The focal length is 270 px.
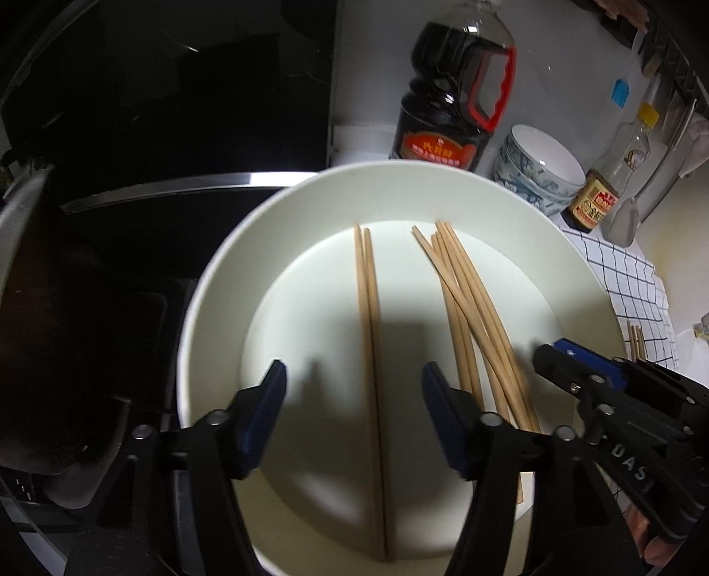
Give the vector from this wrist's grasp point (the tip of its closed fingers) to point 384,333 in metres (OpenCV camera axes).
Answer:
(0.020, -0.010, 0.048)

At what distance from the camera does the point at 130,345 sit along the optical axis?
0.547 ft

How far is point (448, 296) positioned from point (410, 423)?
96mm

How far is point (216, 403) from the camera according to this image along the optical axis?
11.8 centimetres

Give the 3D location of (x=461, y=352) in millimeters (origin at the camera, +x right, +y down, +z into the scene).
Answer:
(73, 38, 173)

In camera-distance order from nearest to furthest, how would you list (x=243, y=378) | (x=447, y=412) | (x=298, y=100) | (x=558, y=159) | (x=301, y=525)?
(x=447, y=412) < (x=301, y=525) < (x=243, y=378) < (x=298, y=100) < (x=558, y=159)

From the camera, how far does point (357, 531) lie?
114mm

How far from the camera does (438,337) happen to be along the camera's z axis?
181mm

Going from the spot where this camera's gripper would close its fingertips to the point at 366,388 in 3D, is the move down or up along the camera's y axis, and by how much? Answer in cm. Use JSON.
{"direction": "down", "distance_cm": 2.2}

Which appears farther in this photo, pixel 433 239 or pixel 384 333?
pixel 433 239

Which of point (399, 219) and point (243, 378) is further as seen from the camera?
point (399, 219)

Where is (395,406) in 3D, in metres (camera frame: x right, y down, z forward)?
(0.025, 0.068, 0.156)

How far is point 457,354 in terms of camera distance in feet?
0.569

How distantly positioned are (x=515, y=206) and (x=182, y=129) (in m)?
0.338

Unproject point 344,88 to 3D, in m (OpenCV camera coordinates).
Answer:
(-0.011, -0.250, 0.258)

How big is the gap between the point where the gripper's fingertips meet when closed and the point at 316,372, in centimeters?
4.0

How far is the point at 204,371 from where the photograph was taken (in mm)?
113

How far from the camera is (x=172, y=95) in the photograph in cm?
17.1

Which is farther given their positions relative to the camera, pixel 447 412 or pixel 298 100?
pixel 298 100

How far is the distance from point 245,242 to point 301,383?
0.295 ft

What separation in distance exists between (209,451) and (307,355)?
110 millimetres

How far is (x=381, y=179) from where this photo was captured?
191 millimetres

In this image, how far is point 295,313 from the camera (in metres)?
0.179

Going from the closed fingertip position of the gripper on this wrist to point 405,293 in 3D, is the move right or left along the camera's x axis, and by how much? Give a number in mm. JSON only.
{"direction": "right", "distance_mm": 37}

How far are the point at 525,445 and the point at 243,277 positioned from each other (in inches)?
6.24

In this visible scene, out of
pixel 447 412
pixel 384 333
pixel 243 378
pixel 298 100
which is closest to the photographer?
pixel 447 412

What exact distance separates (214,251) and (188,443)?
0.203 m
